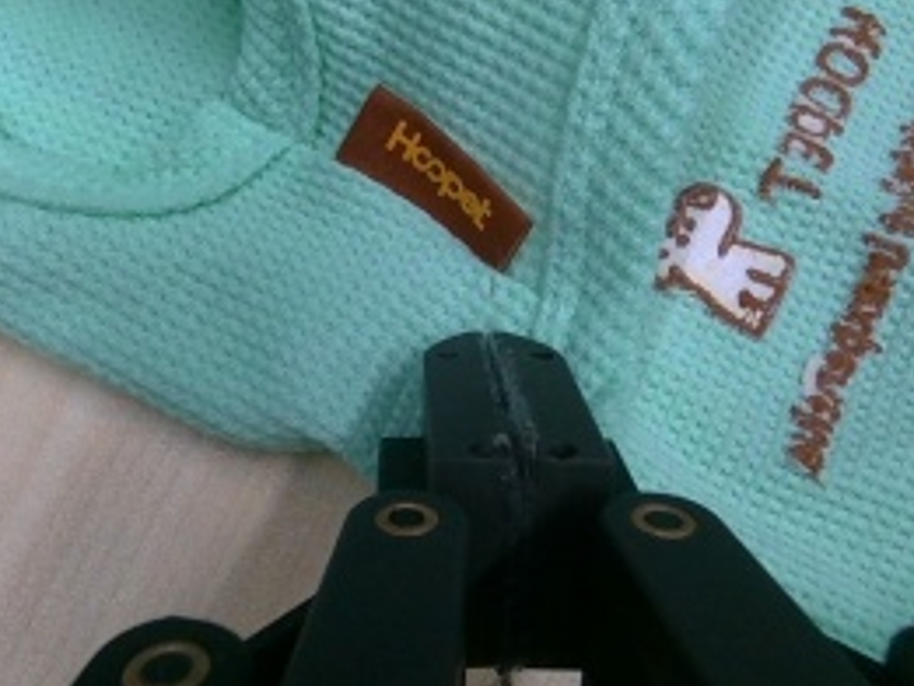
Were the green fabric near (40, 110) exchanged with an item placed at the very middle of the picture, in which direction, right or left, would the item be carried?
Left
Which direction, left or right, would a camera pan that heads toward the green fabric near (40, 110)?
Left
